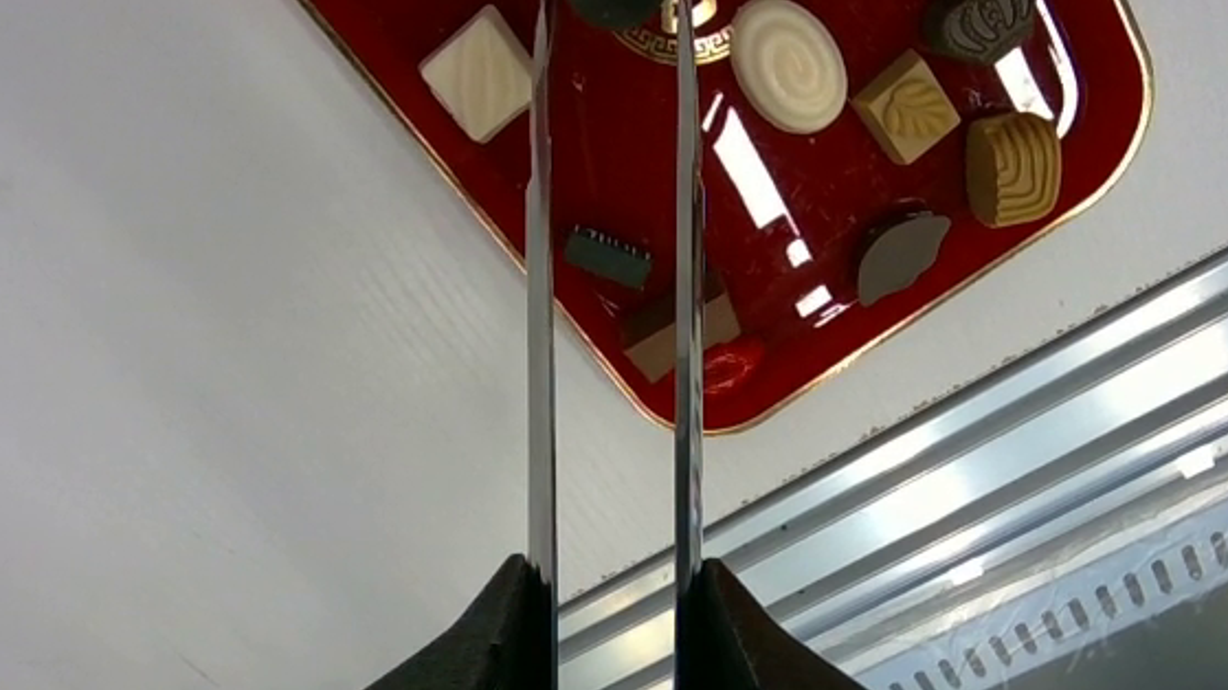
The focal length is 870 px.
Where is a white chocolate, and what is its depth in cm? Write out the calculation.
Pixel: (479, 73)
Edge pixels: (446, 106), (519, 46)
Span in the image = √((519 - 446)² + (106 - 46)²) = 94 px
Physical span ≈ 2.5 cm
Depth = focal length · physical span / span in the image = 870 · 2.5 / 94 = 23.1 cm
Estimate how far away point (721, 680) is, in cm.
9.6
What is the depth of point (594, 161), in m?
0.249
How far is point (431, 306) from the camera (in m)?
0.273
